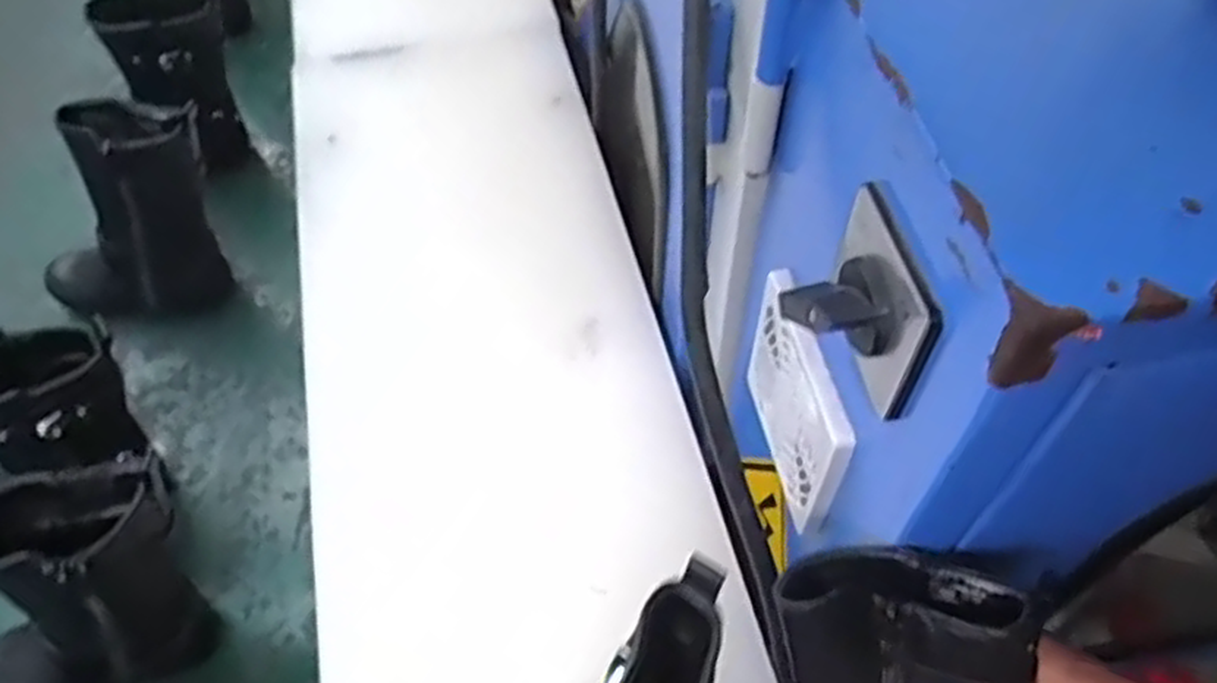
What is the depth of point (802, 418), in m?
0.423
